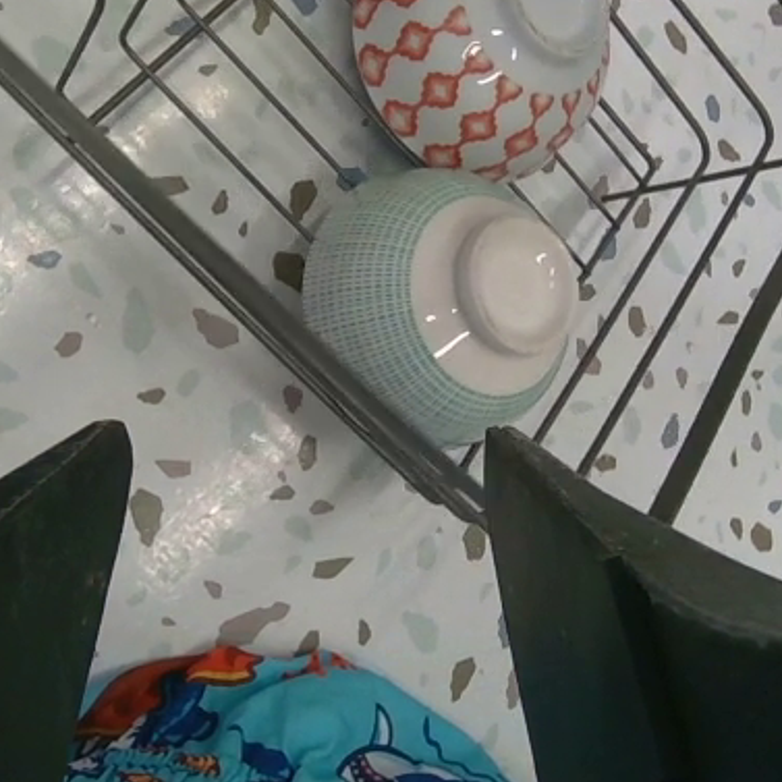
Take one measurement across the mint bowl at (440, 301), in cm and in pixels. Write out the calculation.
True span ~ 10.1 cm
Opposite edges: (345, 200), (548, 389)
Apparent span = sqrt((548 - 345)**2 + (389 - 200)**2) = 277 px
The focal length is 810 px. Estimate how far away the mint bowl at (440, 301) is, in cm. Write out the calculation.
Distance from the camera = focal length * true span / apparent span = 810 * 10.1 / 277 = 29.5 cm
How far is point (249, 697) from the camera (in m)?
0.29
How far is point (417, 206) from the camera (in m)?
0.29
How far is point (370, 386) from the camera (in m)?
0.28
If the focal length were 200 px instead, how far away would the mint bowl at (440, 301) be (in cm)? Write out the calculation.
Distance from the camera = focal length * true span / apparent span = 200 * 10.1 / 277 = 7.3 cm
